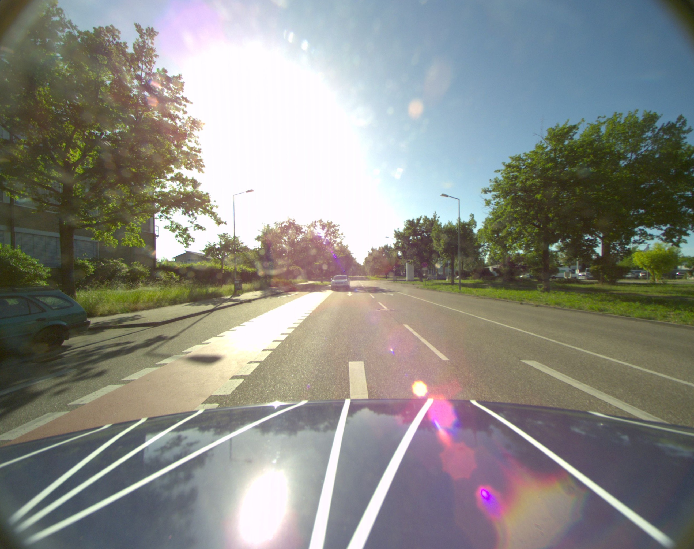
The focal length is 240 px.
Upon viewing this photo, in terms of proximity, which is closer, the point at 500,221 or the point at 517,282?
the point at 500,221

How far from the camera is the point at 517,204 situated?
13764mm

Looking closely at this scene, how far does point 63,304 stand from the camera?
596 cm

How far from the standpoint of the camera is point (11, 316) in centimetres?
539

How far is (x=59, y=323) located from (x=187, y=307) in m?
7.66

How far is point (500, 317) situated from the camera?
31.5 feet

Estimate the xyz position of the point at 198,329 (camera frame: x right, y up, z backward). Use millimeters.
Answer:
(-5081, -1762, -8268)

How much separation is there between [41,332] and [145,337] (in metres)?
2.20

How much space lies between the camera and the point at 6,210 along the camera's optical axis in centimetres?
1432

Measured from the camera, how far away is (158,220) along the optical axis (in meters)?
14.4

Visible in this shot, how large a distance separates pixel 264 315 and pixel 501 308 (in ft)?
37.5

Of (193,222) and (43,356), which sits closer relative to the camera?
(43,356)

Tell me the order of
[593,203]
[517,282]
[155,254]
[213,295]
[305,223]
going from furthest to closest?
[305,223], [517,282], [155,254], [213,295], [593,203]

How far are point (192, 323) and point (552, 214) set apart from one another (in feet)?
58.7

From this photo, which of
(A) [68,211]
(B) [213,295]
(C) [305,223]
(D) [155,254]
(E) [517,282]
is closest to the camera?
(A) [68,211]

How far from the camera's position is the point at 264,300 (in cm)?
1739

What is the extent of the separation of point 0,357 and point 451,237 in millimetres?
29665

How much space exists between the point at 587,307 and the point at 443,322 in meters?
7.30

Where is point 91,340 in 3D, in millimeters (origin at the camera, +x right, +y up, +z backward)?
(-7304, -1790, -6927)

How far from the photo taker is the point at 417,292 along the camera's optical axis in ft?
76.2

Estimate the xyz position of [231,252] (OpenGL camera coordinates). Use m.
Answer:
(-10.36, 2.21, -21.65)

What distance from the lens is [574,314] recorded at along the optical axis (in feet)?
34.1

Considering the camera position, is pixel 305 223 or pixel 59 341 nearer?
pixel 59 341
